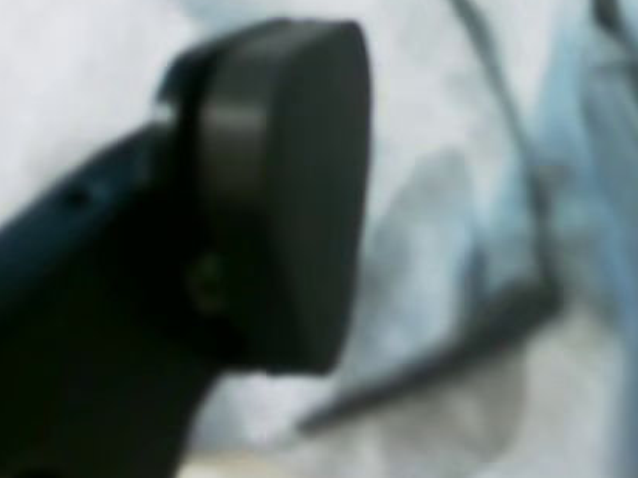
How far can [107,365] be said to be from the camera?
8.3 centimetres

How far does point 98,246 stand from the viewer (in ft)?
0.27

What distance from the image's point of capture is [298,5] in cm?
14.9

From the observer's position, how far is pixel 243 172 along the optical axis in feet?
0.28

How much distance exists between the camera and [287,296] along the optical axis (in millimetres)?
91

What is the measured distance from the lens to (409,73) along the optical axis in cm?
13.1

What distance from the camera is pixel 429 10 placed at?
128mm

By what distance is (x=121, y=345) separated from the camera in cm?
8.5
